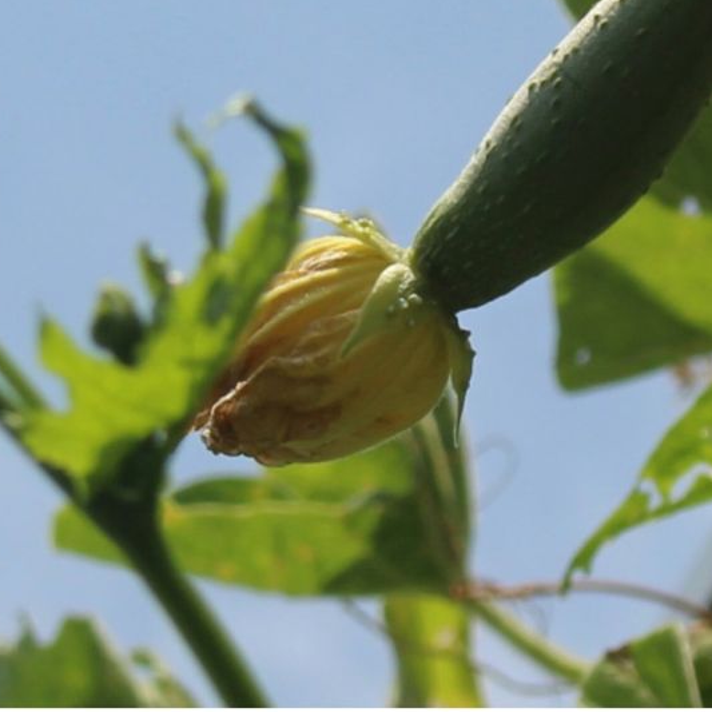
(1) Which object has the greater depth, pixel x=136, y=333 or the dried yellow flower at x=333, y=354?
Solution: pixel x=136, y=333
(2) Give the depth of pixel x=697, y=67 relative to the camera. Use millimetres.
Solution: Around 601 millimetres.
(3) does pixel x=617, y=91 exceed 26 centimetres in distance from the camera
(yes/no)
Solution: yes
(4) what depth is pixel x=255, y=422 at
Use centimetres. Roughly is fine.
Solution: I'd say 61 centimetres.
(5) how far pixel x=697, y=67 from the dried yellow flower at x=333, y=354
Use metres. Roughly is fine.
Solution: approx 0.09 metres
